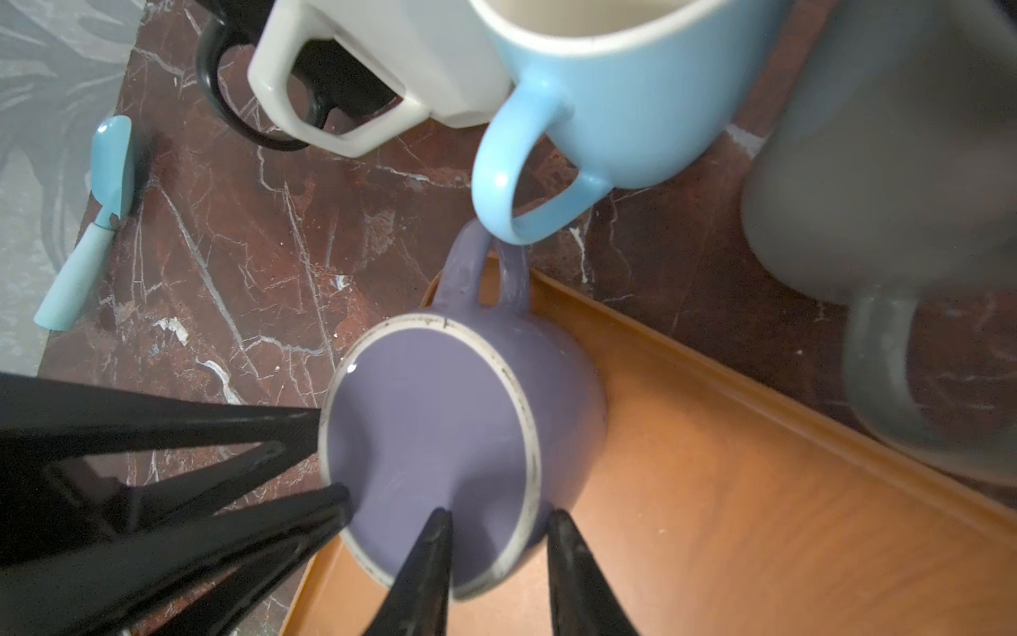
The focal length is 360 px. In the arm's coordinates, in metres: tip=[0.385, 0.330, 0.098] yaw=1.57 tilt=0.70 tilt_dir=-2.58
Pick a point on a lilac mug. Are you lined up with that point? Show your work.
Lilac mug: at (464, 425)
Going straight down, the gripper lands at: (491, 524)
Error right in the image ≈ -0.007 m
Error up in the image ≈ 0.025 m
Image right, in the arm's axes = (cos(yaw), sin(yaw)) = (cos(1.57), sin(1.57)) = (0.001, 1.000)
Image up, in the arm's axes = (-sin(yaw), cos(yaw)) = (-1.000, 0.001)
Move = error right × image right + error up × image up = -0.007 × (0.001, 1.000) + 0.025 × (-1.000, 0.001) = (-0.025, -0.007) m
Target = tip + move = (0.385, 0.330) + (-0.025, -0.007) = (0.360, 0.323) m
Length of the move = √((-0.025)² + (-0.007)²) = 0.026 m
Lined up (within 0.02 m)? 0.026 ≥ 0.02, so no
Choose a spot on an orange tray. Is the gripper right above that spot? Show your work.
Orange tray: at (754, 522)
Going straight down, the gripper lands at: (491, 524)
Error right in the image ≈ 0.074 m
Error up in the image ≈ -0.018 m
Image right, in the arm's axes = (cos(yaw), sin(yaw)) = (cos(1.57), sin(1.57)) = (0.001, 1.000)
Image up, in the arm's axes = (-sin(yaw), cos(yaw)) = (-1.000, 0.001)
Move = error right × image right + error up × image up = 0.074 × (0.001, 1.000) + (-0.018) × (-1.000, 0.001) = (0.018, 0.074) m
Target = tip + move = (0.385, 0.330) + (0.018, 0.074) = (0.403, 0.404) m
Length of the move = √(0.018² + 0.074²) = 0.076 m
Lined up (within 0.02 m)? 0.076 ≥ 0.02, so no
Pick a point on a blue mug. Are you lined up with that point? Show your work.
Blue mug: at (633, 76)
Going straight down, the gripper lands at: (491, 524)
Error right in the image ≈ 0.040 m
Error up in the image ≈ 0.098 m
Image right, in the arm's axes = (cos(yaw), sin(yaw)) = (cos(1.57), sin(1.57)) = (0.001, 1.000)
Image up, in the arm's axes = (-sin(yaw), cos(yaw)) = (-1.000, 0.001)
Move = error right × image right + error up × image up = 0.040 × (0.001, 1.000) + 0.098 × (-1.000, 0.001) = (-0.098, 0.040) m
Target = tip + move = (0.385, 0.330) + (-0.098, 0.040) = (0.287, 0.370) m
Length of the move = √((-0.098)² + 0.040²) = 0.106 m
Lined up (within 0.02 m)? 0.106 ≥ 0.02, so no
